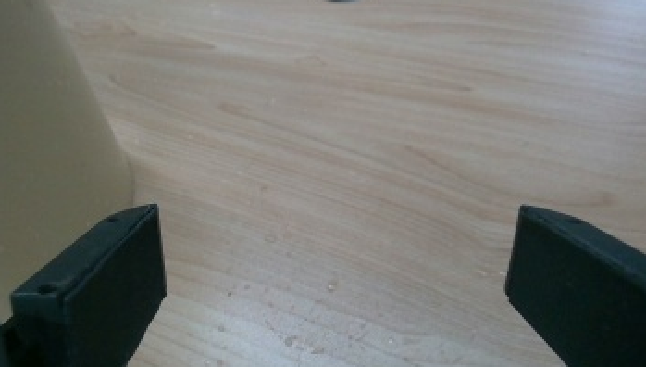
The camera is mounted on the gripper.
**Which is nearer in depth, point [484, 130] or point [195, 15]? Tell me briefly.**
Closer: point [484, 130]

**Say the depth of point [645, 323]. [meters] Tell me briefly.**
That's 0.064 m.

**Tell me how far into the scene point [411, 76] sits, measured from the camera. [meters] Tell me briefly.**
Roughly 0.259 m.

